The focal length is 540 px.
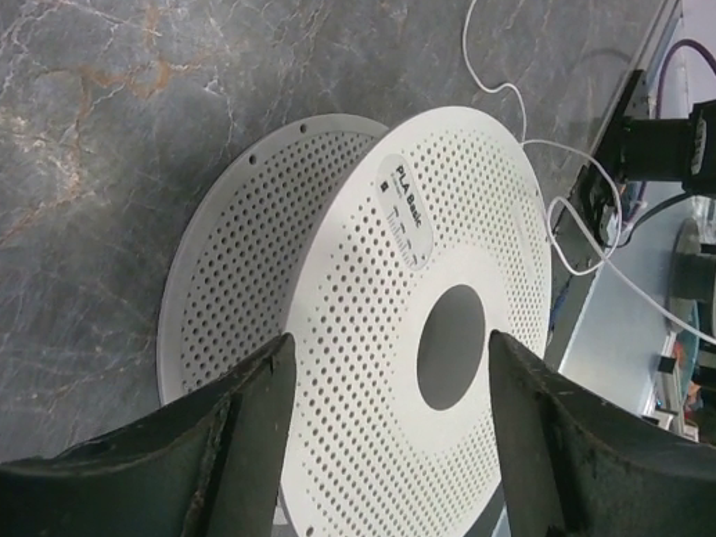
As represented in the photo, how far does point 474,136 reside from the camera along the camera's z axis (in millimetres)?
216

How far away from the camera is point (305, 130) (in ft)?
0.78

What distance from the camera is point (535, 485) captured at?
0.10 meters

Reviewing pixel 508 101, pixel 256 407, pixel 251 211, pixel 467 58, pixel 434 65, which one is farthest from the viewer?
pixel 508 101

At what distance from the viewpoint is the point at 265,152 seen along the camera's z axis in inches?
8.83

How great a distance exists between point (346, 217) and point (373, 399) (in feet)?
0.21

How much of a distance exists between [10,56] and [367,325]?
5.08 inches

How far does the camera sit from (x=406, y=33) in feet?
0.93

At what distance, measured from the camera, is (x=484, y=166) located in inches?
8.84

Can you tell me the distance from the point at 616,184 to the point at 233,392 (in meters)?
0.53

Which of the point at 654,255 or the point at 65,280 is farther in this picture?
the point at 654,255

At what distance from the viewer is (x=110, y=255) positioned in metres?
0.18

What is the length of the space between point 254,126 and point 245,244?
4.7 cm

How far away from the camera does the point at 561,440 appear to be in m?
0.08

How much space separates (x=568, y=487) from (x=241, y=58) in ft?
0.63

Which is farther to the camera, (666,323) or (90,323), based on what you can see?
(666,323)

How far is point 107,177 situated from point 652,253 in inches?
29.44

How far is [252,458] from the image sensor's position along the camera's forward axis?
10.5 centimetres

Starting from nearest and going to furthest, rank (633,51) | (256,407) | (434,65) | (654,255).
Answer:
(256,407) < (434,65) < (633,51) < (654,255)

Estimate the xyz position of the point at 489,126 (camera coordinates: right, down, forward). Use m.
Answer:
(0.055, -0.059, 0.224)

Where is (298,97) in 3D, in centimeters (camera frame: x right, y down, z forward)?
(-2.5, -7.3, 23.5)

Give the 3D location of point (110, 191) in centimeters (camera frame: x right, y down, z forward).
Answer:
(-8.0, -2.5, 18.2)

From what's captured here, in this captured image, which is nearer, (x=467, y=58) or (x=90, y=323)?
(x=90, y=323)
